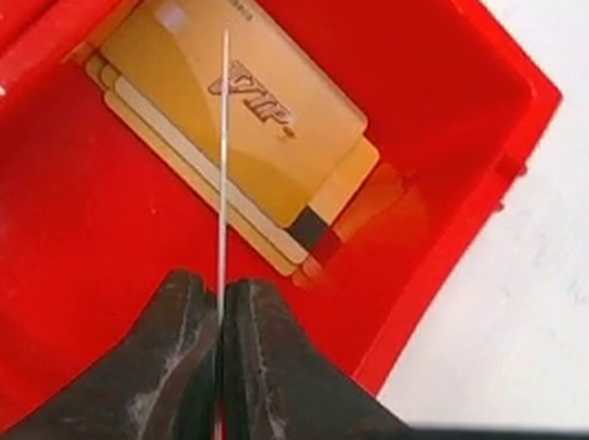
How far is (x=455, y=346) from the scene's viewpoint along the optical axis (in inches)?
12.73

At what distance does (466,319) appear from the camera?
327 mm

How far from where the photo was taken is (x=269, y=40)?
0.29 metres

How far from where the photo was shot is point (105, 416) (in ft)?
0.27

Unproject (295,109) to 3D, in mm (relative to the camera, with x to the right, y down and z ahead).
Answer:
(0, -38, 294)

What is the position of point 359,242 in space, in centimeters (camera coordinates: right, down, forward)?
(2.0, 0.7, 27.6)

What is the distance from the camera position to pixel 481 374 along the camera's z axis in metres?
0.33

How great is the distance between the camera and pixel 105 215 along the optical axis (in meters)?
0.27

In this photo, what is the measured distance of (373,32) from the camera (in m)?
0.27

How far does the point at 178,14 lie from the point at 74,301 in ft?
0.32

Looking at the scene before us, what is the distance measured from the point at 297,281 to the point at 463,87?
0.264 feet

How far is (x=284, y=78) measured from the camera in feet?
0.96

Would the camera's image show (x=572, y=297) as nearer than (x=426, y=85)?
No

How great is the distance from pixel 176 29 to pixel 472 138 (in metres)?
0.10

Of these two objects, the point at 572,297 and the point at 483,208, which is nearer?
the point at 483,208

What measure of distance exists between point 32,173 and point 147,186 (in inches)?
1.44
